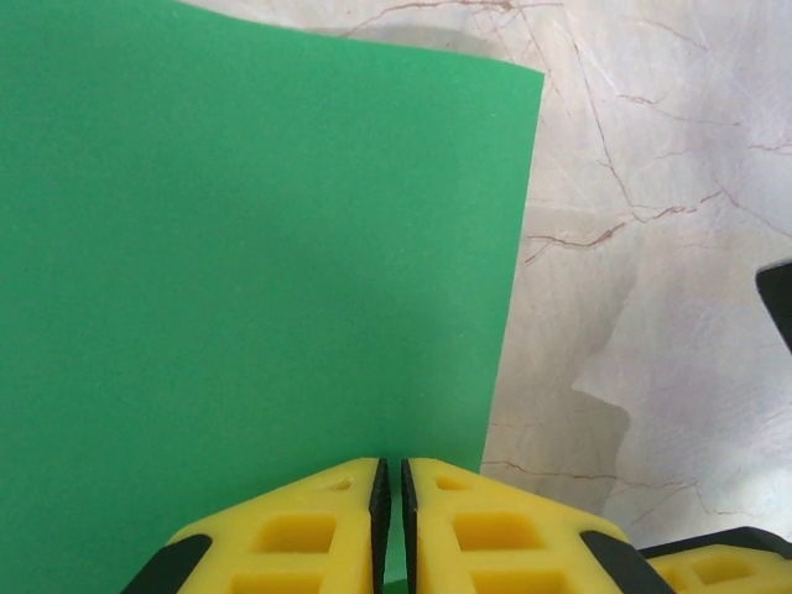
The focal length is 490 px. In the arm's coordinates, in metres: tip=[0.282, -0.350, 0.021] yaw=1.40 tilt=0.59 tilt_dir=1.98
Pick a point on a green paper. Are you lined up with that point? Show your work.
Green paper: pixel (260, 222)
Where the gripper would land: (387, 477)
Offset right in the picture ≈ -0.024 m
Offset up in the picture ≈ 0.049 m
Picture right, in the arm's axes = (cos(yaw), sin(yaw)) = (cos(1.40), sin(1.40)) = (0.170, 0.985)
Picture up, in the arm's axes = (-sin(yaw), cos(yaw)) = (-0.985, 0.170)
Move = offset right × picture right + offset up × picture up = -0.024 × (0.170, 0.985) + 0.049 × (-0.985, 0.170) = (-0.052, -0.015) m
New position = tip + move = (0.282, -0.350) + (-0.052, -0.015) = (0.230, -0.365) m
Distance to move = √((-0.052)² + (-0.015)²) = 0.054 m
Lined up (within 0.02 m)? 0.054 ≥ 0.02, so no
